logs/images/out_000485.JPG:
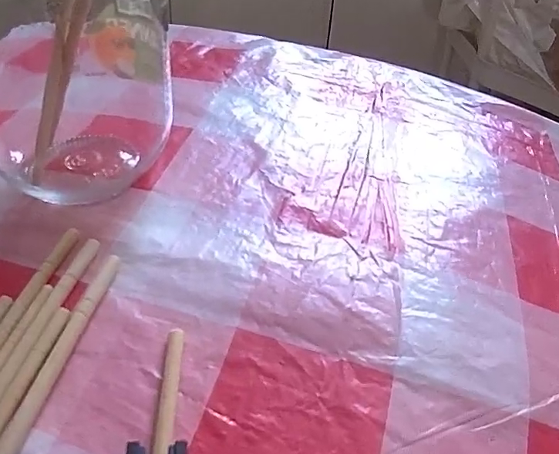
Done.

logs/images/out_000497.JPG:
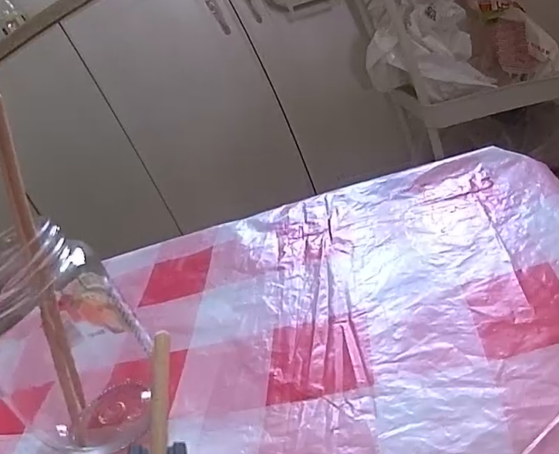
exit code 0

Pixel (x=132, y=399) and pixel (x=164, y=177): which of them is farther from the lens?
pixel (x=164, y=177)
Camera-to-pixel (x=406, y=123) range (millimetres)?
959
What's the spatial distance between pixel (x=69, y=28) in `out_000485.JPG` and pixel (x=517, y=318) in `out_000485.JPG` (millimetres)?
196
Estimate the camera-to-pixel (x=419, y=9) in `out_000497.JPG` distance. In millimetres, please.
714
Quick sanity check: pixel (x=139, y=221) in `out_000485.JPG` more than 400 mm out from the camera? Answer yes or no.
No
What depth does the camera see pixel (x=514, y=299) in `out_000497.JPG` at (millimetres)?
222
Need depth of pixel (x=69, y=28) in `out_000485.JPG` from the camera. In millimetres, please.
139
